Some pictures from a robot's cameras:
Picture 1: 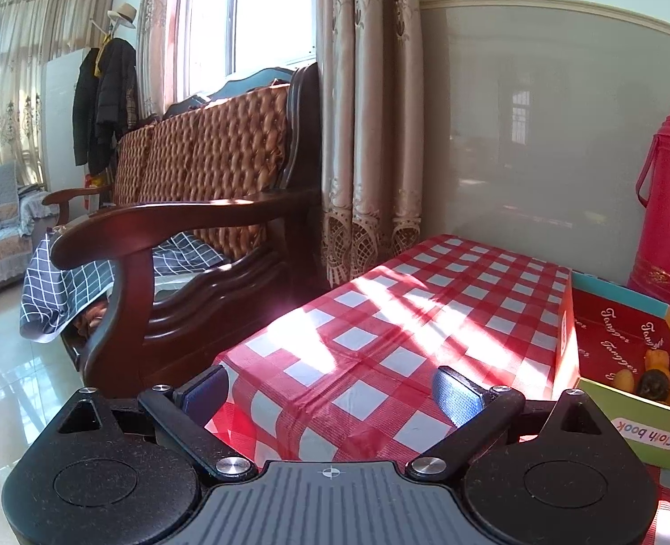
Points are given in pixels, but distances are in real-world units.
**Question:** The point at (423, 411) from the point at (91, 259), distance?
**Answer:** 18.9 inches.

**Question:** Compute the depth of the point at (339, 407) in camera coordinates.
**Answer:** 9.2 inches.

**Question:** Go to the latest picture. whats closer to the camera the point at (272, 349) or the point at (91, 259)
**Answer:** The point at (272, 349).

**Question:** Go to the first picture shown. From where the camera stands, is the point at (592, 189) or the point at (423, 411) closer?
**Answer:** The point at (423, 411).

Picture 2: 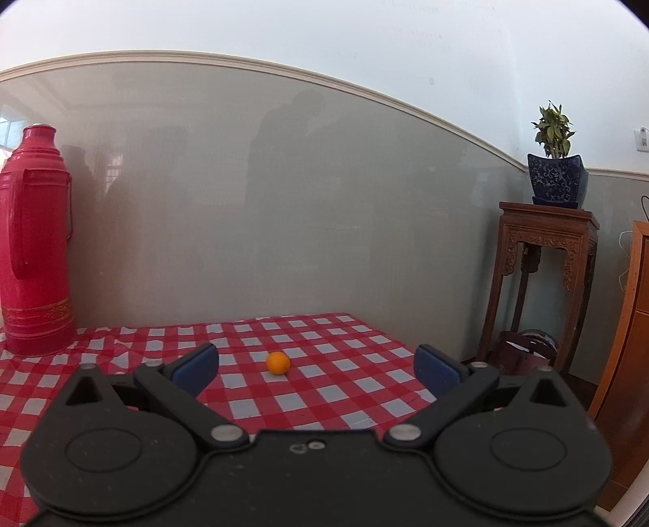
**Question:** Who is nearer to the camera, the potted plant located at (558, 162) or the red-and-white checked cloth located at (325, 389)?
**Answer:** The red-and-white checked cloth.

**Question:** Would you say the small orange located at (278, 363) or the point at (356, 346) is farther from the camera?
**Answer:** The point at (356, 346).

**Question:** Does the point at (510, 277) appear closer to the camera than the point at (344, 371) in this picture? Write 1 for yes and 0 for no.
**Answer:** 0

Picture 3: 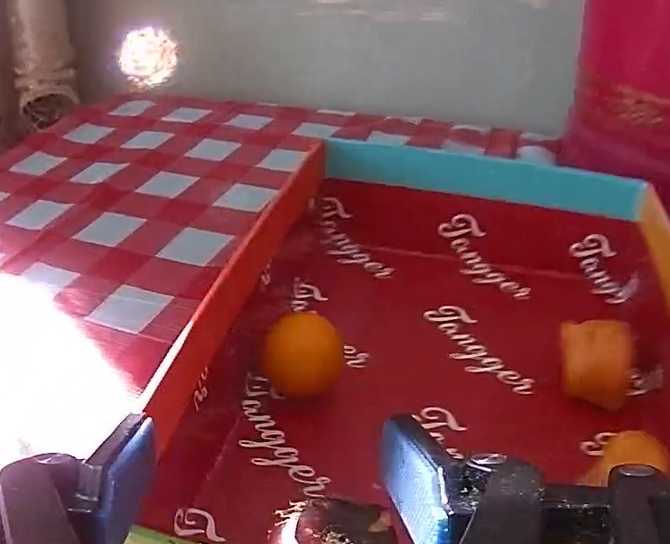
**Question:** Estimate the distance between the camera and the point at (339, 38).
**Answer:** 21.6 inches.

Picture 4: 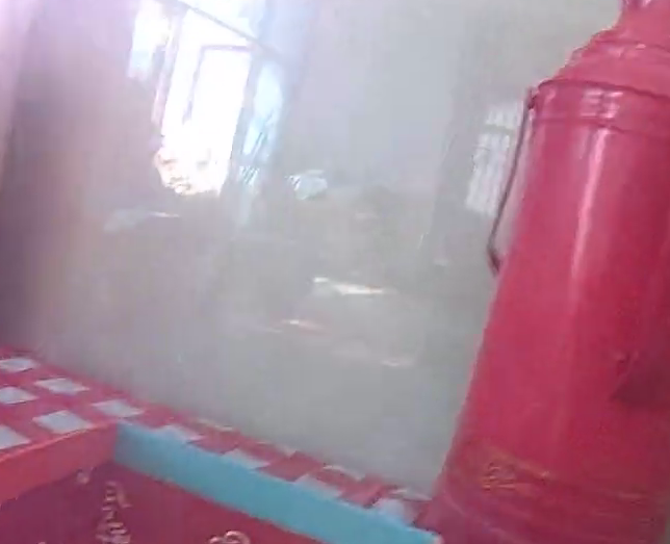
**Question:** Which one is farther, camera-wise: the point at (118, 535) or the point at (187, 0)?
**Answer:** The point at (187, 0).

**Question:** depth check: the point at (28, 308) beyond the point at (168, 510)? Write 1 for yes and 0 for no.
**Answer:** 1

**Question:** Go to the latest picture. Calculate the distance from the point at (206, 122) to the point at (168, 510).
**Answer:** 14.7 inches.

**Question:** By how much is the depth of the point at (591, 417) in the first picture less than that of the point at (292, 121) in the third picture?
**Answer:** 17.7 inches.

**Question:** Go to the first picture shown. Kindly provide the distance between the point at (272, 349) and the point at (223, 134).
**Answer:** 31.0 inches.

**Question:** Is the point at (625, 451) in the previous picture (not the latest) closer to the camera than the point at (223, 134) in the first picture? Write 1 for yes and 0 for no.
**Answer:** 1

